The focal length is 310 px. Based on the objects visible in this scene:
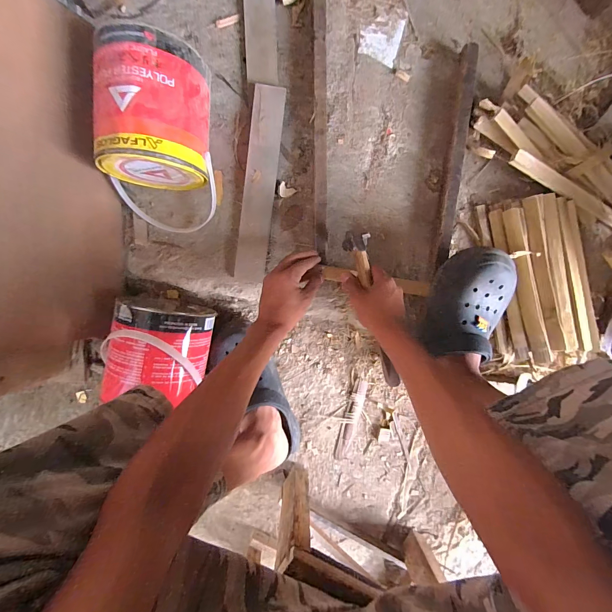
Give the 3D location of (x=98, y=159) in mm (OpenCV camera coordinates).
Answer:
(-288, -203, 428)

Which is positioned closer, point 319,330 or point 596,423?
point 596,423

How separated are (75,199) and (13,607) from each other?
1.541ft

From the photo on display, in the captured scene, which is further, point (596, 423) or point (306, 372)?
point (306, 372)

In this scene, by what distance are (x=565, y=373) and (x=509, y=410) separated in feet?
0.252

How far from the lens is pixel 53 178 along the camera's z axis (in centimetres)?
43.1

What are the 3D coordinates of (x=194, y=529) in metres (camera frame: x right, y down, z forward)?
(-0.223, 0.447, 0.618)

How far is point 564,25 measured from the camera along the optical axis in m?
0.541

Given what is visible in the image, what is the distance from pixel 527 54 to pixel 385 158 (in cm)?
29.9

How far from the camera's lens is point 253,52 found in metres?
0.526

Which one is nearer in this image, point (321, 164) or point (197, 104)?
point (197, 104)

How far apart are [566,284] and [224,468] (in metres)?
0.629

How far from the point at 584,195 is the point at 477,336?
328mm

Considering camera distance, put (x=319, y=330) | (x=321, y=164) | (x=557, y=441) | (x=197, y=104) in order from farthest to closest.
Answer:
(x=319, y=330), (x=321, y=164), (x=197, y=104), (x=557, y=441)

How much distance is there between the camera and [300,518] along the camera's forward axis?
0.482 meters

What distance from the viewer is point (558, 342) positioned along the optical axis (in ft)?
1.780

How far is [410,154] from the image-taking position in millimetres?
555

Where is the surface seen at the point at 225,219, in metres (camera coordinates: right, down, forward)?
(-0.142, -0.154, 0.548)

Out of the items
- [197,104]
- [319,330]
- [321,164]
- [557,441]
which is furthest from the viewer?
[319,330]

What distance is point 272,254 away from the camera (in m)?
0.551

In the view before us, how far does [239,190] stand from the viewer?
21.71 inches

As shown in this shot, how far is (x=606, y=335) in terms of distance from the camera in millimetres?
580

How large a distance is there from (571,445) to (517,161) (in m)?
0.440
